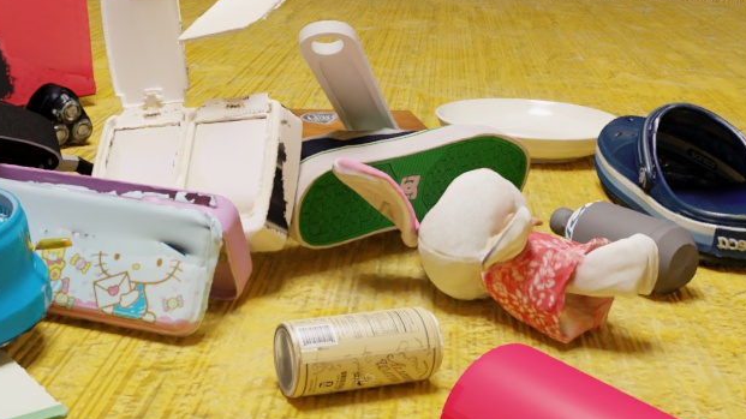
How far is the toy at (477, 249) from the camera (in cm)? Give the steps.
Edges: (337, 161), (649, 294)
Actual span across the view ≈ 20.6 cm
Span in the image = √((649 − 337)² + (294 − 161)²) = 339 px
Focal length ≈ 1100 px
Distance from the camera = focal length × actual span / span in the image = 1100 × 20.6 / 339 = 66.8 cm
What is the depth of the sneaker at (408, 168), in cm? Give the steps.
Edges: (294, 218), (527, 154)
Actual span across the view ≈ 17.3 cm
Span in the image = √((527 − 294)² + (218 − 154)²) = 242 px
Distance from the camera = focal length × actual span / span in the image = 1100 × 17.3 / 242 = 78.6 cm
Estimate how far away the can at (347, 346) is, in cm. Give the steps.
Edges: (273, 361), (443, 340)
Actual span across the view ≈ 8.7 cm
Span in the image = √((443 − 273)² + (361 − 340)²) = 171 px
Distance from the camera = focal length × actual span / span in the image = 1100 × 8.7 / 171 = 56.0 cm
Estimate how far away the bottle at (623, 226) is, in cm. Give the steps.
Edges: (559, 207), (685, 285)
Actual span across the view ≈ 9.9 cm
Span in the image = √((685 − 559)² + (285 − 207)²) = 148 px
Distance from the camera = focal length × actual span / span in the image = 1100 × 9.9 / 148 = 73.6 cm
